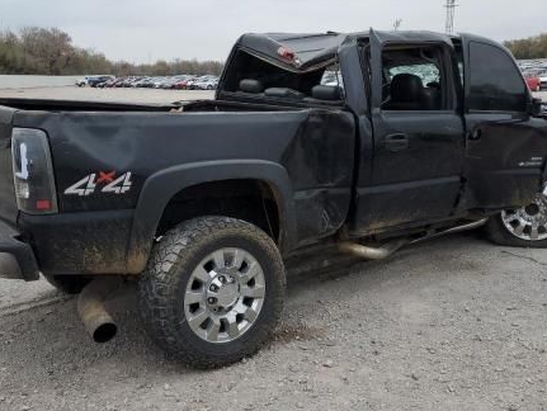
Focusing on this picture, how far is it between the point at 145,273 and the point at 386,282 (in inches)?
88.8

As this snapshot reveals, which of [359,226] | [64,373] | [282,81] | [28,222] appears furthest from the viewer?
[282,81]

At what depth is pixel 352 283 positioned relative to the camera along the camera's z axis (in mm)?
5051

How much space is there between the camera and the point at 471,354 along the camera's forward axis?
12.6ft

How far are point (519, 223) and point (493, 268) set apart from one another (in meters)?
0.74

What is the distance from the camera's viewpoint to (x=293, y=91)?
500 centimetres

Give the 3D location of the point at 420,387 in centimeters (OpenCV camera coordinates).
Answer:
(80, 98, 348)

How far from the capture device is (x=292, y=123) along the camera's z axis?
3.85 metres

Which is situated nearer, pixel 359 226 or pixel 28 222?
pixel 28 222

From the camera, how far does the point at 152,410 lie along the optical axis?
10.8 feet

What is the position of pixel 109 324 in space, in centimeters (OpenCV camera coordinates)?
(-85, 62, 334)

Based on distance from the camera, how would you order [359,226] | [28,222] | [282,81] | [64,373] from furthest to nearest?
[282,81] → [359,226] → [64,373] → [28,222]

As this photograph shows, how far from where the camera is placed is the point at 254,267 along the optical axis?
12.2 ft

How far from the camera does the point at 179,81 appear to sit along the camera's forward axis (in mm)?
71712

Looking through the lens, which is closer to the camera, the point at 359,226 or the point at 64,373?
the point at 64,373

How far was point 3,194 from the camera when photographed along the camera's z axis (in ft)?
11.1

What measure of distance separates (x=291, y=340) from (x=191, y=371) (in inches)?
27.9

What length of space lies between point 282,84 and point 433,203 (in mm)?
1583

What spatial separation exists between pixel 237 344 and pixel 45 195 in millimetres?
1375

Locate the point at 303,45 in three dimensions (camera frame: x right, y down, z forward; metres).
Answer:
(0.23, -1.23, 4.89)

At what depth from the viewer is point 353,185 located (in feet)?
14.0

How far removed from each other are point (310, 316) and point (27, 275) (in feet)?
6.55
